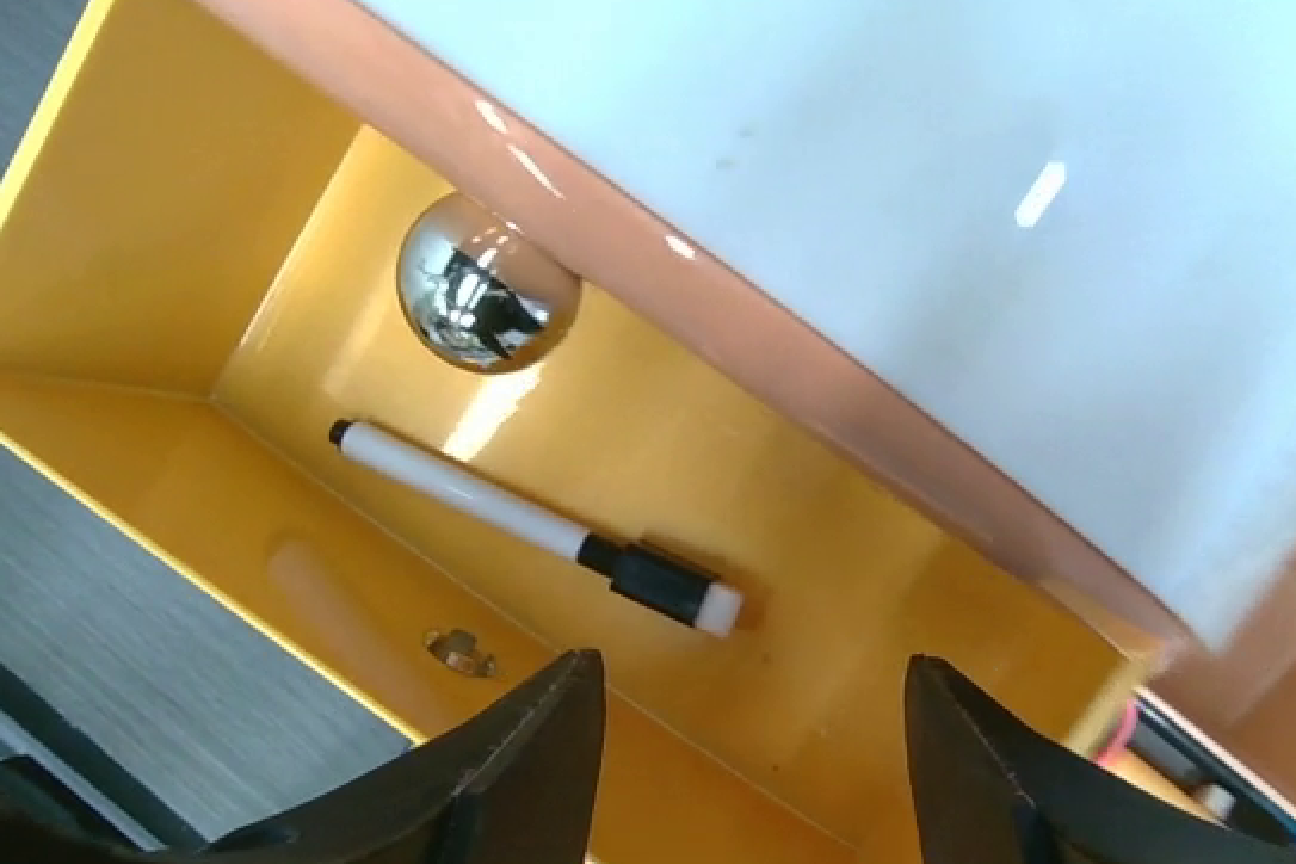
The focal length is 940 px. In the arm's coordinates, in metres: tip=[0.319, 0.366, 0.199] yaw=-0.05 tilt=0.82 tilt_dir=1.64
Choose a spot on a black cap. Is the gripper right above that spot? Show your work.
Black cap: at (657, 581)
Spot straight below the gripper: (799, 610)
Offset right in the image ~ -0.033 m
Offset up in the image ~ 0.008 m
Image right, in the arm's axes = (cos(yaw), sin(yaw)) = (cos(-0.05), sin(-0.05)) = (0.999, -0.050)
Image up, in the arm's axes = (-sin(yaw), cos(yaw)) = (0.050, 0.999)
Move = offset right * image right + offset up * image up = -0.033 * (0.999, -0.050) + 0.008 * (0.050, 0.999) = (-0.033, 0.010) m
New position = tip + move = (0.319, 0.366) + (-0.033, 0.010) = (0.286, 0.376) m
Distance to move = sqrt((-0.033)**2 + 0.010**2) = 0.034 m
Lined up (within 0.02 m)? 0.034 >= 0.02, so no
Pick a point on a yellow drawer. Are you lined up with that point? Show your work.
Yellow drawer: at (192, 223)
Spot straight below the gripper: (799, 610)
Offset right in the image ~ -0.130 m
Offset up in the image ~ 0.088 m
Image right, in the arm's axes = (cos(yaw), sin(yaw)) = (cos(-0.05), sin(-0.05)) = (0.999, -0.050)
Image up, in the arm's axes = (-sin(yaw), cos(yaw)) = (0.050, 0.999)
Move = offset right * image right + offset up * image up = -0.130 * (0.999, -0.050) + 0.088 * (0.050, 0.999) = (-0.125, 0.094) m
New position = tip + move = (0.319, 0.366) + (-0.125, 0.094) = (0.194, 0.460) m
Distance to move = sqrt((-0.125)**2 + 0.094**2) = 0.156 m
Lined up (within 0.02 m)? 0.156 >= 0.02, so no
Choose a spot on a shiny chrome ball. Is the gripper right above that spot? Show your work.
Shiny chrome ball: at (483, 282)
Spot straight below the gripper: (799, 610)
Offset right in the image ~ -0.071 m
Offset up in the image ~ 0.077 m
Image right, in the arm's axes = (cos(yaw), sin(yaw)) = (cos(-0.05), sin(-0.05)) = (0.999, -0.050)
Image up, in the arm's axes = (-sin(yaw), cos(yaw)) = (0.050, 0.999)
Move = offset right * image right + offset up * image up = -0.071 * (0.999, -0.050) + 0.077 * (0.050, 0.999) = (-0.067, 0.080) m
New position = tip + move = (0.319, 0.366) + (-0.067, 0.080) = (0.252, 0.446) m
Distance to move = sqrt((-0.067)**2 + 0.080**2) = 0.104 m
Lined up (within 0.02 m)? 0.104 >= 0.02, so no
